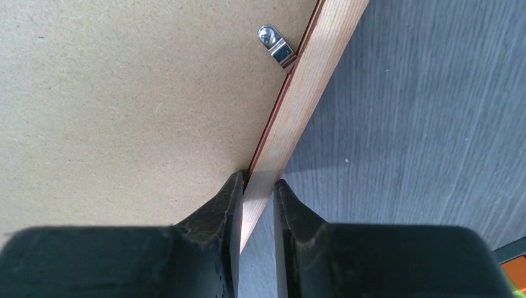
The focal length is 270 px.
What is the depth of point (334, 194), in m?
0.17
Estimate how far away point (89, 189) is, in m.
0.17
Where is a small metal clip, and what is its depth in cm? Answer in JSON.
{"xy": [273, 40], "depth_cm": 11.6}
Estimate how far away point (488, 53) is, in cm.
11.8
